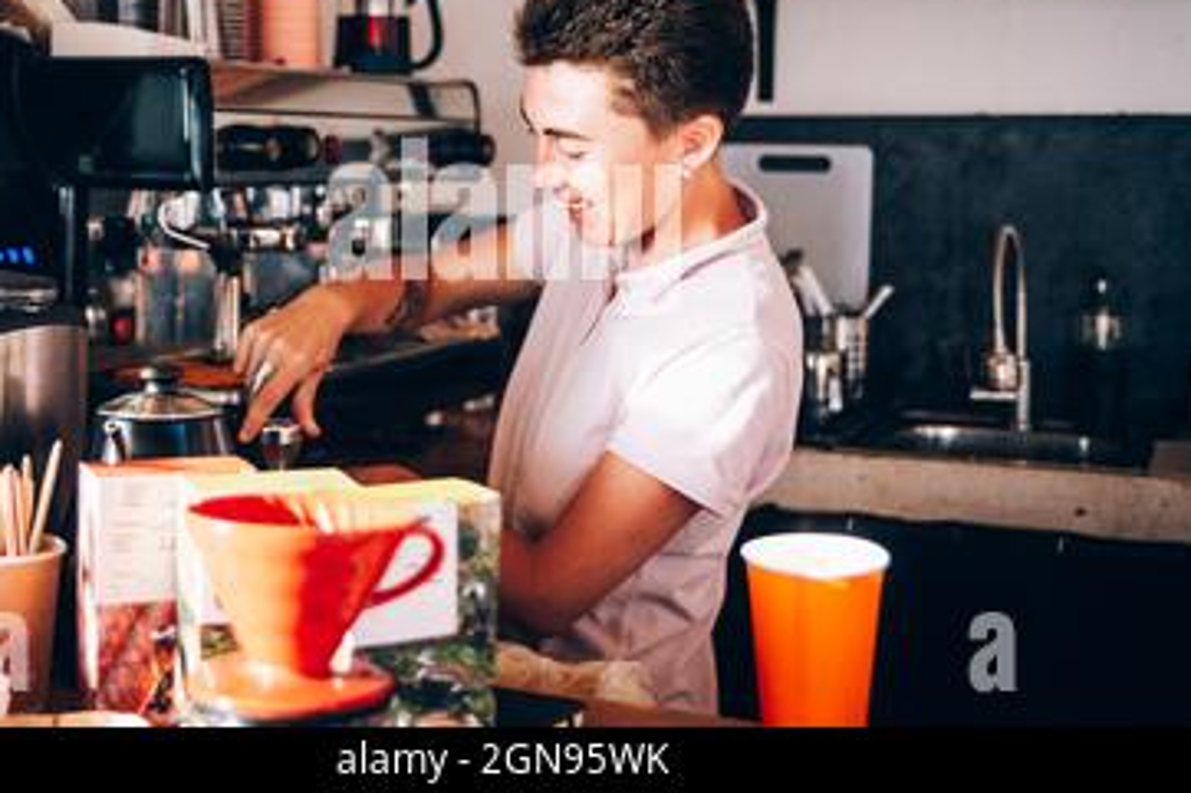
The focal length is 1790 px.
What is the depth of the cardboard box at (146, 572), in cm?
127.1
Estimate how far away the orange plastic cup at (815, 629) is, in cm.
127.1
